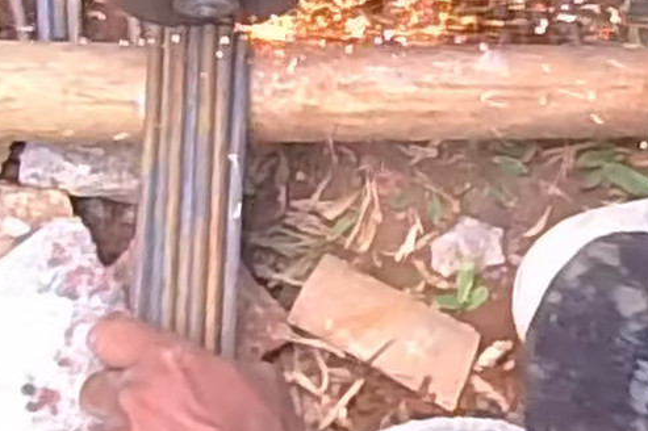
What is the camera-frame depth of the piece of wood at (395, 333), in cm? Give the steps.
Edge pixels: (301, 286), (470, 374)
Real span across the line of sight ≈ 9.6 cm
Apparent span = √((470 - 301)² + (374 - 286)²) = 191 px
Focal length ≈ 1030 px
Depth = focal length × real span / apparent span = 1030 × 9.6 / 191 = 51.8 cm
